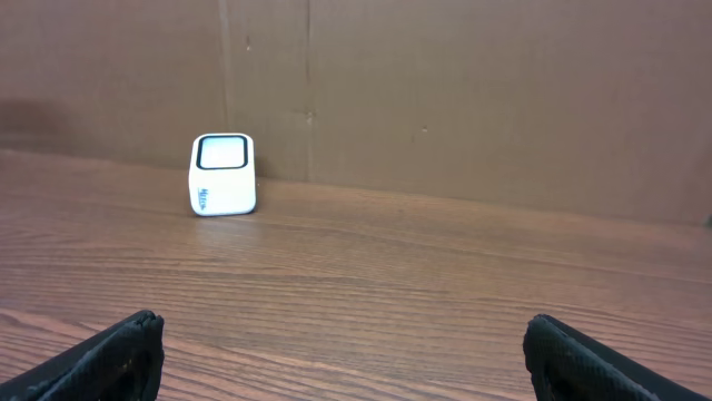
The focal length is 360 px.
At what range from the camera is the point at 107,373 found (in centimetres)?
7.4

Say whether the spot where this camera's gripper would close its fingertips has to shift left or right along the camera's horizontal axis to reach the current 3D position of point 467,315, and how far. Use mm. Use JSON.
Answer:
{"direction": "right", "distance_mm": 116}

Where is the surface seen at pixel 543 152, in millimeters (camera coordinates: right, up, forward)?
(301, 74, 567)

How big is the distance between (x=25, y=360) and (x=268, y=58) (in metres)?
0.475

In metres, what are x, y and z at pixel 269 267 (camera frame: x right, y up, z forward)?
(-0.096, -0.079, 0.417)

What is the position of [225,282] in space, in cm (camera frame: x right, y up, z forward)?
(-13.8, -9.0, 39.0)

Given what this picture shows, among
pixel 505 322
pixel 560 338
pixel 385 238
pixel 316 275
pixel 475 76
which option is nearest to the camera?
pixel 560 338

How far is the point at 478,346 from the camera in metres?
0.327

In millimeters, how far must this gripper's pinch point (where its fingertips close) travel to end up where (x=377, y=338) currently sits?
255

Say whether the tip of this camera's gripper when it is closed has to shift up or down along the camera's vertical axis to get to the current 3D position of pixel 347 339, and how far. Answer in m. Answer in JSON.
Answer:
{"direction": "down", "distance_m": 0.093}

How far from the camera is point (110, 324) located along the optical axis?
12.88 inches

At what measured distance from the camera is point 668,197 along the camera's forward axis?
564mm

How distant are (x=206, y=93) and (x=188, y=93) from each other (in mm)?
34

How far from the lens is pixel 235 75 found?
0.597 meters

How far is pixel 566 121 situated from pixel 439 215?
23.6 centimetres

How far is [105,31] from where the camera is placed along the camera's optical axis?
608 millimetres

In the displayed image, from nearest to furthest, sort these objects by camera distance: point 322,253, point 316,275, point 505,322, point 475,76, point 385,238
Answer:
point 505,322
point 316,275
point 322,253
point 385,238
point 475,76

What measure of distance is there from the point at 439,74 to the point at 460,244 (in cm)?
25.7

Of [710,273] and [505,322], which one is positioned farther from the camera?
[710,273]

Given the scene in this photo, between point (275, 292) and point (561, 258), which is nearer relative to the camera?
point (275, 292)

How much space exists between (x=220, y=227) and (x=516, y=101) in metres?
0.469

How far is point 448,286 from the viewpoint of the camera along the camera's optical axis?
0.405 m

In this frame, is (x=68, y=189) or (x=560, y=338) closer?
(x=560, y=338)

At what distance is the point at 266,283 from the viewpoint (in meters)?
0.392

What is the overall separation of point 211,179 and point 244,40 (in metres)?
0.238

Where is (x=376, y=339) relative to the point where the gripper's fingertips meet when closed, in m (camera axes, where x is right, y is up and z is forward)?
(0.022, -0.093, 0.235)

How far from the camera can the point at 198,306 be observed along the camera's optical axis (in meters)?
0.355
